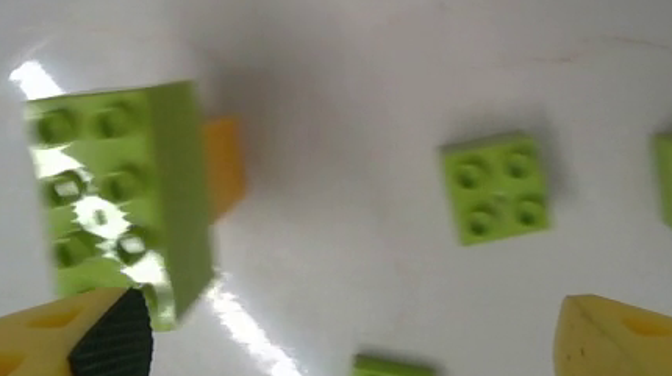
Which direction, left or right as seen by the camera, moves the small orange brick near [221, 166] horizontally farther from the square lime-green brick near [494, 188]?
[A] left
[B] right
[A]
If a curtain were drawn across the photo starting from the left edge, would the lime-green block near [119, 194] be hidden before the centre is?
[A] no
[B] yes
[B]
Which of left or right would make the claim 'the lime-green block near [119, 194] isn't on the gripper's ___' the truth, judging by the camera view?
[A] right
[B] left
[A]
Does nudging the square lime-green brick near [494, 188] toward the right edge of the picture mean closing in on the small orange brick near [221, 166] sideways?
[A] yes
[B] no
[B]
